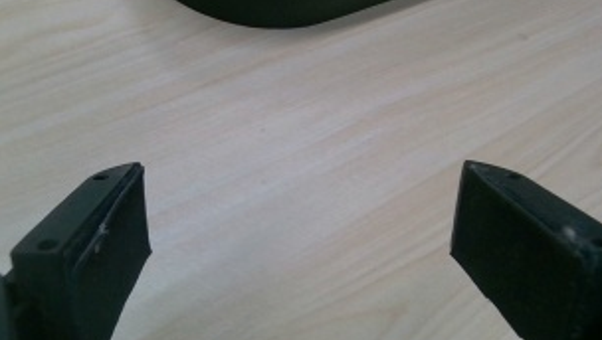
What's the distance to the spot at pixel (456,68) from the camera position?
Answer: 23.6 centimeters
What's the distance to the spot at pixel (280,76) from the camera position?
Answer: 20.2 centimeters
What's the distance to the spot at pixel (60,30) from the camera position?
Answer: 17.9 centimeters
